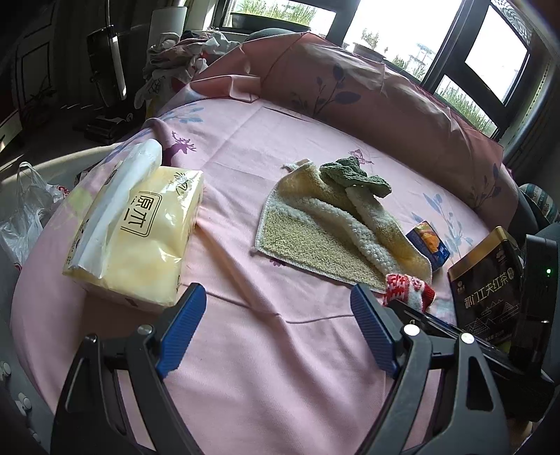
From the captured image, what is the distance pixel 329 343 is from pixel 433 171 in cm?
55.3

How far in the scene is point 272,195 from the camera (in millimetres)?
246

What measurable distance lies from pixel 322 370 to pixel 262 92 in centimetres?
56.9

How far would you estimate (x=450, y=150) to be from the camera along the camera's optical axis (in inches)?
17.18

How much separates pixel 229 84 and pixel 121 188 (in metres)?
0.384

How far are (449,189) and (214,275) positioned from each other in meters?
0.646

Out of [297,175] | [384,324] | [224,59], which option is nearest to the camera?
[384,324]

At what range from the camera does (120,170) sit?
0.121 m

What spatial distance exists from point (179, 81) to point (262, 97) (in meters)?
0.211

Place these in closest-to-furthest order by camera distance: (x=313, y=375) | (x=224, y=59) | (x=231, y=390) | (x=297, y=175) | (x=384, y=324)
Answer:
1. (x=384, y=324)
2. (x=231, y=390)
3. (x=313, y=375)
4. (x=297, y=175)
5. (x=224, y=59)

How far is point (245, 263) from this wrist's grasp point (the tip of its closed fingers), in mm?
64

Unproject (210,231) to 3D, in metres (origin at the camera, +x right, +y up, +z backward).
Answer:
(-0.066, -0.002, -0.194)

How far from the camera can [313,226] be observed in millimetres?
236

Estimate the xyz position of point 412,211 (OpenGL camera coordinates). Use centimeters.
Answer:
(23.7, 3.2, -33.1)

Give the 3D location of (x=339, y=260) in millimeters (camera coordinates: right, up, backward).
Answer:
(62, -33, -219)

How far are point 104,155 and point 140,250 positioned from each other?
3.267 feet

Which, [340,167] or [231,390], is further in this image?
[340,167]

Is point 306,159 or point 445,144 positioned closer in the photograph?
point 306,159

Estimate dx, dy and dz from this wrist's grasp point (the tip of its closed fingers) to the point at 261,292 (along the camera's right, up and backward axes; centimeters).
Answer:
(-1.5, -1.7, -4.1)

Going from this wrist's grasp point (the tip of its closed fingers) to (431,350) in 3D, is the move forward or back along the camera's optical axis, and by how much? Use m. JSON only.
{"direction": "back", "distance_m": 0.077}

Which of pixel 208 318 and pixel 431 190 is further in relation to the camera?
pixel 431 190

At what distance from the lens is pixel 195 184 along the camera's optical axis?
166 millimetres

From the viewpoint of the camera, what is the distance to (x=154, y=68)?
0.371 metres

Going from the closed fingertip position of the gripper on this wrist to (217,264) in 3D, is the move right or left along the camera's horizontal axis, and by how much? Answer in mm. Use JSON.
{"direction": "left", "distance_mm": 55}

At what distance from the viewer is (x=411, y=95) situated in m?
0.407

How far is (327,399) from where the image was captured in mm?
129

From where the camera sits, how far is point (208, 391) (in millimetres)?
115
